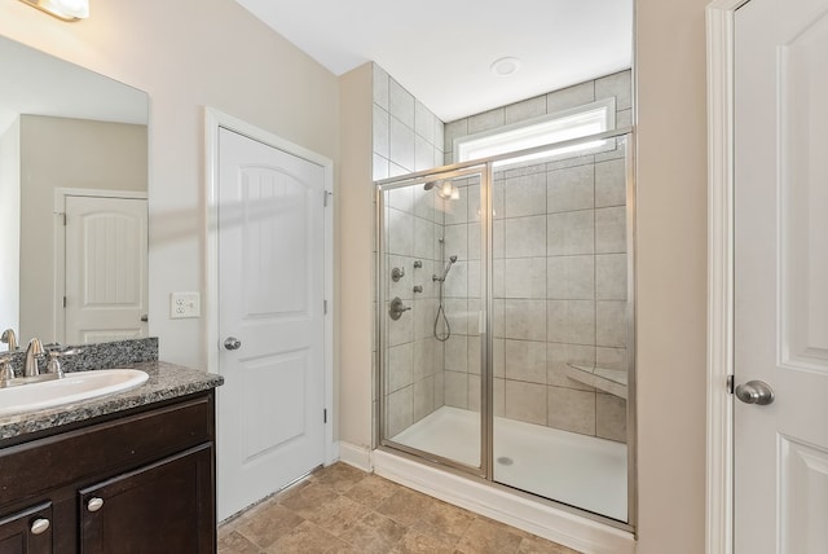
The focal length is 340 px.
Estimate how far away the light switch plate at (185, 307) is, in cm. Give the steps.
Endpoints: (169, 305), (200, 305)
True span ~ 14.3 cm
Span in the image = 200 - 169 = 31 px
Distance = focal length * true span / span in the image = 340 * 14.3 / 31 = 156.8 cm
